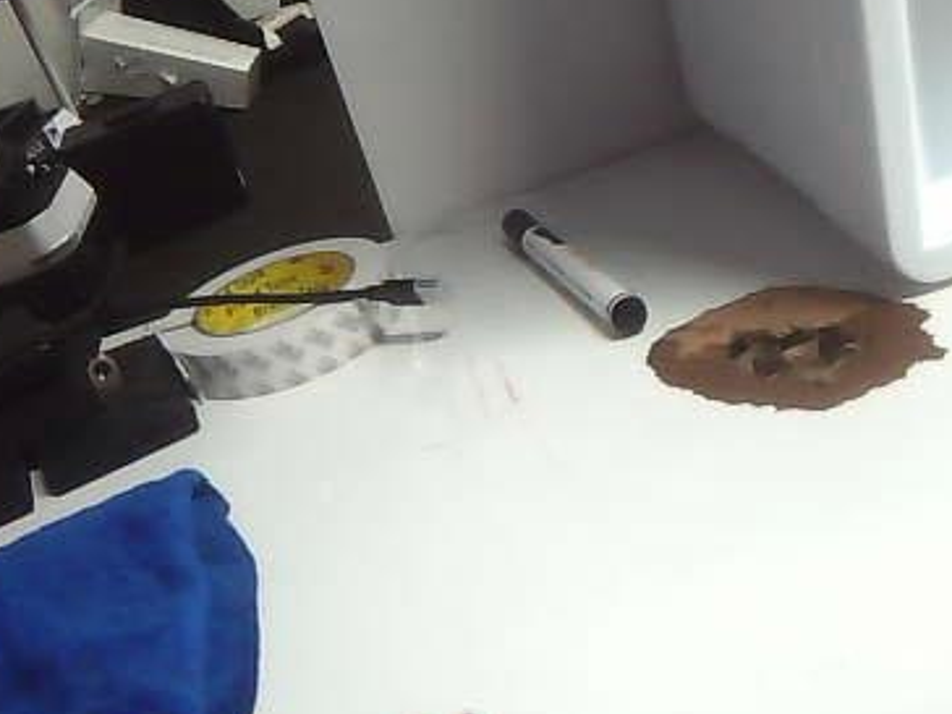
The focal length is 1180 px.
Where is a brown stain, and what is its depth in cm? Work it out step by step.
Position in the image: (814, 349)
Edges: (652, 349), (942, 349)
Span in pixels = 942 - 652 = 290 px
Physical span ≈ 10.6 cm
Depth = focal length * physical span / span in pixels = 1180 * 10.6 / 290 = 43.1 cm
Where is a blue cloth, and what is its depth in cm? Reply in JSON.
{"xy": [74, 670], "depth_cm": 35.5}
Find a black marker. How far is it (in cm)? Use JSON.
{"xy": [621, 309], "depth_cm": 48.1}
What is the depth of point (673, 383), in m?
0.440
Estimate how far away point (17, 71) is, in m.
4.598
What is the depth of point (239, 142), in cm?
429.1
